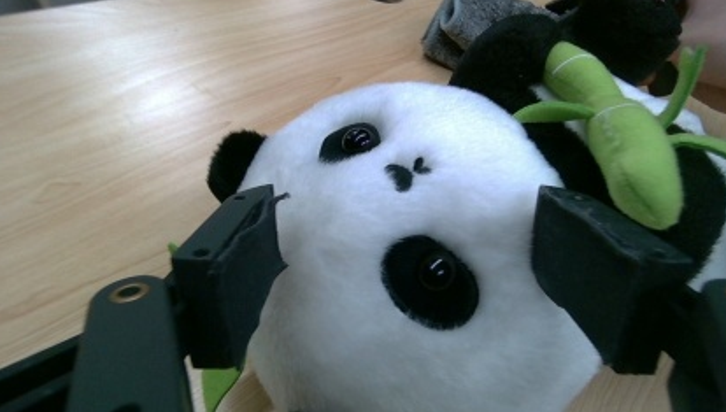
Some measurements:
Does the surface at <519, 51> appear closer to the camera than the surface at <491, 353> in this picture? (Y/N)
N
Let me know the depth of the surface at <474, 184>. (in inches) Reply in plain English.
Looking through the camera, the surface at <474, 184> is about 4.3 inches away.
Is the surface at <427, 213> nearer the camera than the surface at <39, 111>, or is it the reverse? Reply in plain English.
Between the surface at <427, 213> and the surface at <39, 111>, the one more in the foreground is the surface at <427, 213>.
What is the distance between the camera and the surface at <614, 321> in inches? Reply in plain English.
The surface at <614, 321> appears at a camera distance of 2.6 inches.
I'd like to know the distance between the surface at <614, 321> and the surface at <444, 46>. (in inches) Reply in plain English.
The surface at <614, 321> and the surface at <444, 46> are 12.0 inches apart.
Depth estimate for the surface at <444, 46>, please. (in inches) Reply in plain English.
The camera is separated from the surface at <444, 46> by 12.8 inches.
